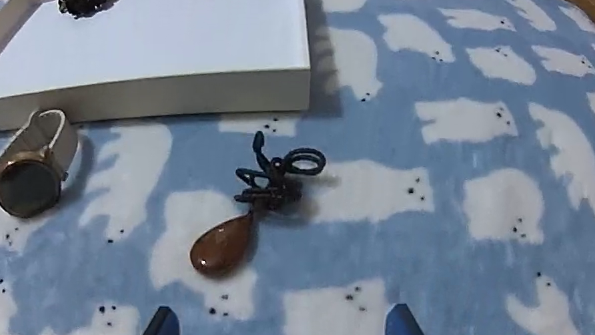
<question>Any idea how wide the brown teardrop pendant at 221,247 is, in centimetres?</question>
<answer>Around 2.3 centimetres, I'd say.</answer>
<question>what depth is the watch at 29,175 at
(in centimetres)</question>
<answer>Roughly 20.2 centimetres.</answer>
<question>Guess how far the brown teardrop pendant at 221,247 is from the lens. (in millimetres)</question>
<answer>The brown teardrop pendant at 221,247 sits about 192 millimetres away.</answer>
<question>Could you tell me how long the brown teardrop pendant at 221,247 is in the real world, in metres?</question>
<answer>0.032 metres, roughly.</answer>
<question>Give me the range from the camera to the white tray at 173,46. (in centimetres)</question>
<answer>Somewhere near 30.8 centimetres.</answer>
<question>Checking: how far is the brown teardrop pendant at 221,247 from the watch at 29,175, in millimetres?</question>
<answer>I'd say 121 millimetres.</answer>
